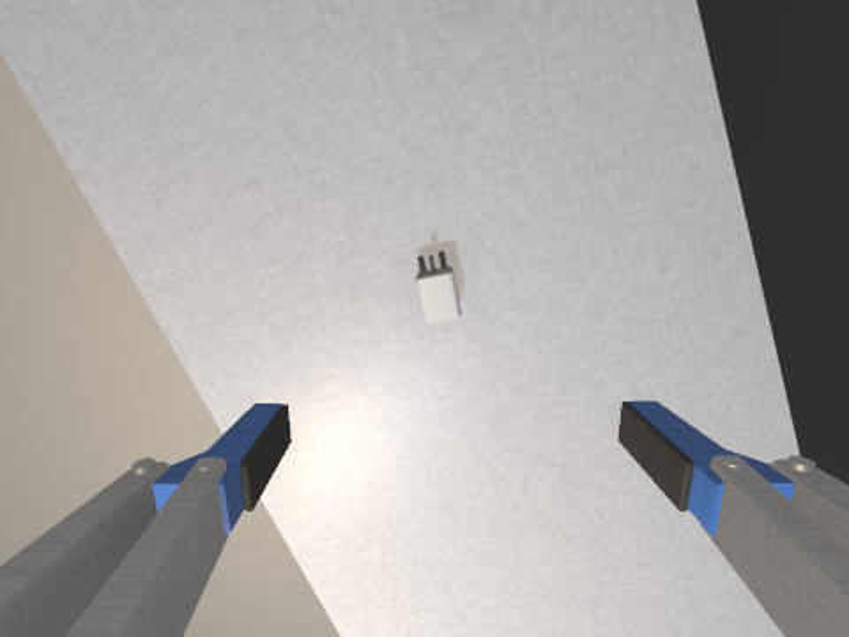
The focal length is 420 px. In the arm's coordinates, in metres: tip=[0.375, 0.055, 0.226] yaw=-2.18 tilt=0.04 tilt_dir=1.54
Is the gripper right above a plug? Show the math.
Plug: pixel (437, 291)
Going straight down, the gripper lands at: (439, 277)
Gap right in the image ≈ -0.002 m
Gap up in the image ≈ -0.014 m
Image right, in the arm's axes = (cos(yaw), sin(yaw)) = (cos(-2.18), sin(-2.18)) = (-0.572, -0.820)
Image up, in the arm's axes = (-sin(yaw), cos(yaw)) = (0.820, -0.572)
Move = gap right × image right + gap up × image up = -0.002 × (-0.572, -0.820) + (-0.014) × (0.820, -0.572) = (-0.010, 0.010) m
New position = tip + move = (0.375, 0.055) + (-0.010, 0.010) = (0.365, 0.065) m
Length of the move = √((-0.010)² + 0.010²) = 0.014 m
Lined up (within 0.02 m)? 0.014 < 0.02, so yes
